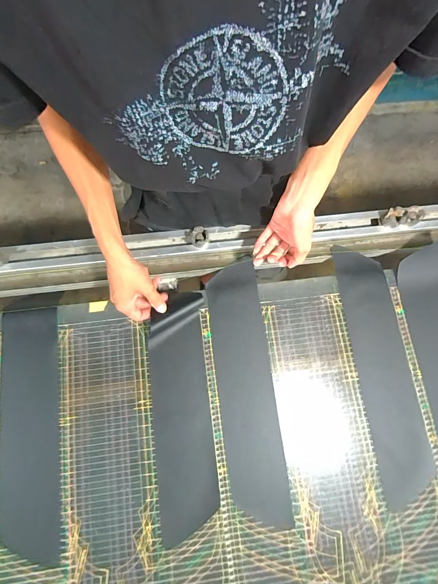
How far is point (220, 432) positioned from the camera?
513 millimetres

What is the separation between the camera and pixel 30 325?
0.567 metres

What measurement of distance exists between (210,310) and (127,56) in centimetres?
41.3

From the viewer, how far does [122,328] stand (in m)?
0.551

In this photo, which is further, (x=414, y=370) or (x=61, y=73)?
(x=414, y=370)

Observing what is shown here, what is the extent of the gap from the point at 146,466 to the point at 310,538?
300mm

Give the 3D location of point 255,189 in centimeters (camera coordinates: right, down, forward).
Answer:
(5.7, -15.9, 44.0)

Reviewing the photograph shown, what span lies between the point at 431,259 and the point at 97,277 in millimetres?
680

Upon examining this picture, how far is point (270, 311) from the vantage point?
56.9 centimetres

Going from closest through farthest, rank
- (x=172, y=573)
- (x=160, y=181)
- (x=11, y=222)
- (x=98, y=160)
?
1. (x=160, y=181)
2. (x=98, y=160)
3. (x=172, y=573)
4. (x=11, y=222)

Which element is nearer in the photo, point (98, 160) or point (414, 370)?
point (98, 160)

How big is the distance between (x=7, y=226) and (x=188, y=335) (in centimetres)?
138.8

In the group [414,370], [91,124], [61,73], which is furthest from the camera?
[414,370]

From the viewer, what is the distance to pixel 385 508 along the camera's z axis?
0.487m

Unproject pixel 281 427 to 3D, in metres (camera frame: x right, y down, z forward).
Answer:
(0.115, 0.248, 0.520)

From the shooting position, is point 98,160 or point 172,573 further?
point 172,573

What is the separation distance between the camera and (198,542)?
1.550ft

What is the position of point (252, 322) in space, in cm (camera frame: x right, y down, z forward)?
(6.6, 6.2, 56.6)

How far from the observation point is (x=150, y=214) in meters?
0.507

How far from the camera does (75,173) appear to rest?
0.386m

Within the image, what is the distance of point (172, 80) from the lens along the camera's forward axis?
244mm

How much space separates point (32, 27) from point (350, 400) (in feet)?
2.089

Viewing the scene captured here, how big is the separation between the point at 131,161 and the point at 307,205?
259 millimetres
